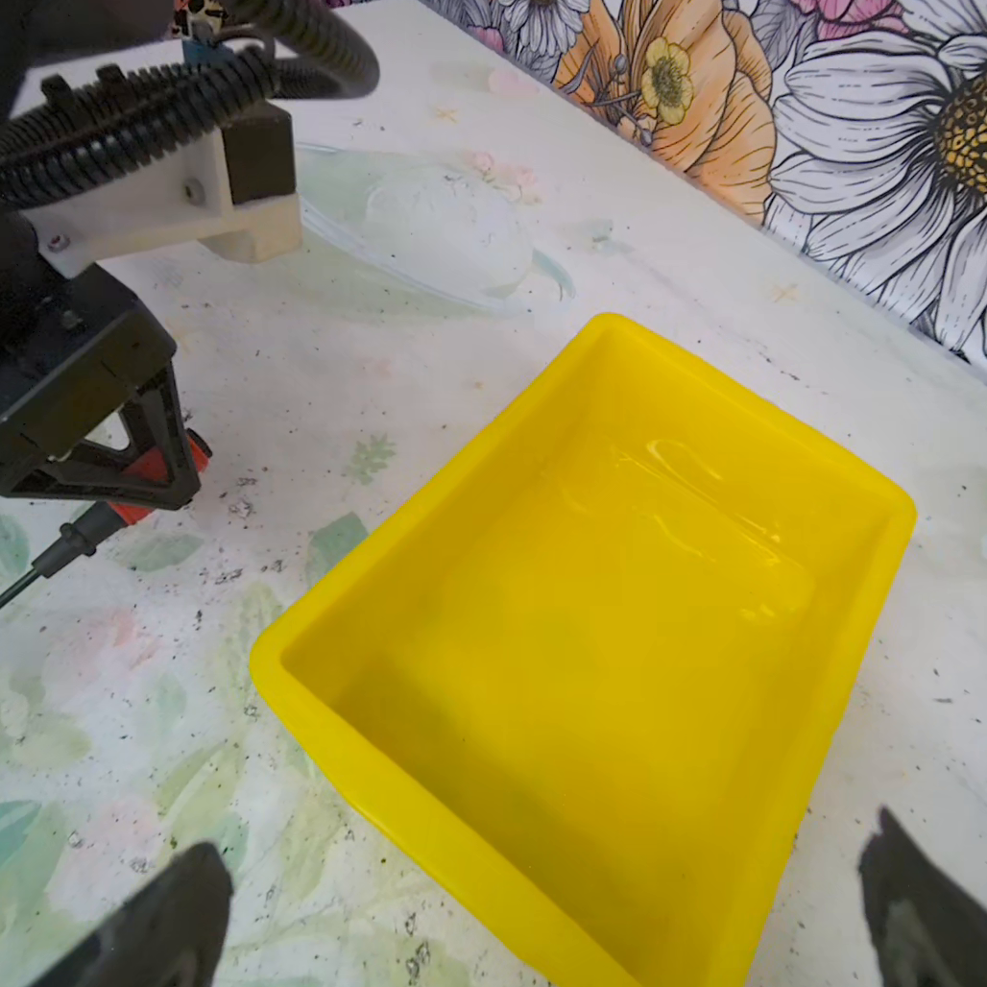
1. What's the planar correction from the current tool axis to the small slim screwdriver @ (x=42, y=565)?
196 mm left, 46 mm down
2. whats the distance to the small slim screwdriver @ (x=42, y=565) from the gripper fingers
255 mm
